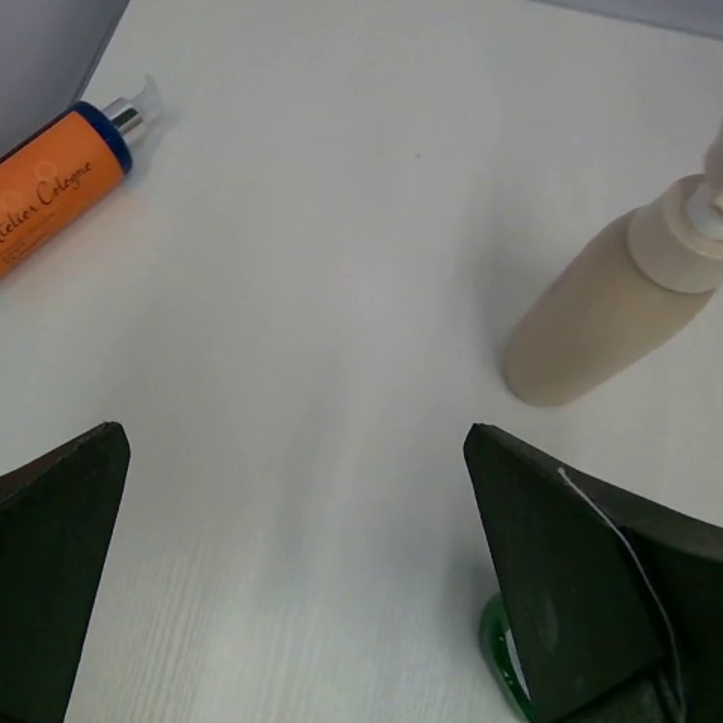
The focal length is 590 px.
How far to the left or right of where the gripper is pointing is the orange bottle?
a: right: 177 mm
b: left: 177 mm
b

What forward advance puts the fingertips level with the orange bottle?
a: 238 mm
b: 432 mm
a

